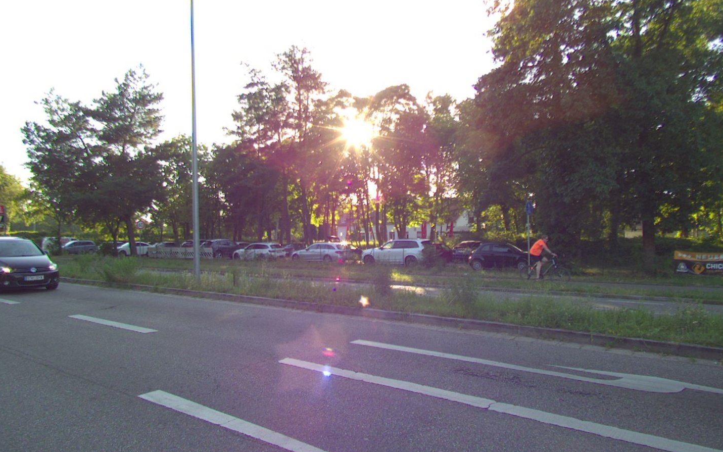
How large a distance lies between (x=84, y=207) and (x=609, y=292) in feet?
111

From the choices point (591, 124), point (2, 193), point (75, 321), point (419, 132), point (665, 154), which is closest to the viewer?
point (75, 321)

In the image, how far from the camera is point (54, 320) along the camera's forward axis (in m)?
9.05

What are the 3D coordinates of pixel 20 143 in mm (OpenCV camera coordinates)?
(-24595, -5776, 35292)

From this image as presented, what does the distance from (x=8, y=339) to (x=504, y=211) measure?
3844cm

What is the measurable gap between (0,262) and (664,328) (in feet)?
51.9

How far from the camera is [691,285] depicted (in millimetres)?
18930

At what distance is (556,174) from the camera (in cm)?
2128

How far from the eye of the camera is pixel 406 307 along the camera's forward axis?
9.01 m

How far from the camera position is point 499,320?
8024 mm

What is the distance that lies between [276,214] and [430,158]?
974 inches

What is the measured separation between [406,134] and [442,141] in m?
4.05

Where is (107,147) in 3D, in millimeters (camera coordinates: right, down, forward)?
(-19745, -5941, 38277)

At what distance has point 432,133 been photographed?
44.3 metres

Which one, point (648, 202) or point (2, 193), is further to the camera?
point (2, 193)

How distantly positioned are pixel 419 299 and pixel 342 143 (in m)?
36.9

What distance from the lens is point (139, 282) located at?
1467 cm

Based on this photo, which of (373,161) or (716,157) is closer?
(716,157)

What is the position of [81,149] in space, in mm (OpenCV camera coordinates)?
(-23502, -6246, 41189)

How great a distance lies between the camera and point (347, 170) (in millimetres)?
44646

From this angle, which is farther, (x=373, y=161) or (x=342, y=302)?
(x=373, y=161)

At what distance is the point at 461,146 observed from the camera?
42860mm

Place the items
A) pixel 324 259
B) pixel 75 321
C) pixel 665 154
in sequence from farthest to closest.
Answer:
pixel 324 259, pixel 665 154, pixel 75 321
